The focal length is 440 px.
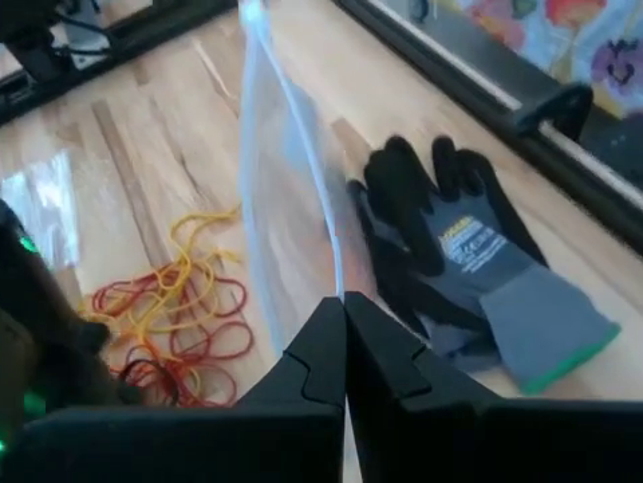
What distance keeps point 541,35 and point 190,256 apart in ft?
4.201

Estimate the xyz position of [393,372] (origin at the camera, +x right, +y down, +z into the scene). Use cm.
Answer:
(1.1, 2.0, 6.7)

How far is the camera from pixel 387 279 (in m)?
0.338

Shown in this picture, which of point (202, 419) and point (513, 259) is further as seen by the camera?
point (513, 259)

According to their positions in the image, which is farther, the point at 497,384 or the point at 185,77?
the point at 185,77

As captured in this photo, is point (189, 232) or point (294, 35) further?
point (294, 35)

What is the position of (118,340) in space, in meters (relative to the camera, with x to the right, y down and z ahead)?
(-0.171, 0.083, 0.358)

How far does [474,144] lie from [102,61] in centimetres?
48.3

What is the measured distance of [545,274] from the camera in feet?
1.012

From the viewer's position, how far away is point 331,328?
0.271 ft

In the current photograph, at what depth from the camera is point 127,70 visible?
1.849 feet

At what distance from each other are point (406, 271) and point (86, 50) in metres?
0.519

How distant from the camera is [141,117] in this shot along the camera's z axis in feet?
1.667

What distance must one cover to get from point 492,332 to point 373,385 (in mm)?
252

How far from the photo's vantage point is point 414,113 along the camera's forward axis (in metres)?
0.437

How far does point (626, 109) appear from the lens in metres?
1.140

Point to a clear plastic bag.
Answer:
(283,201)

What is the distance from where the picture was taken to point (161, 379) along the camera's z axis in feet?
1.099
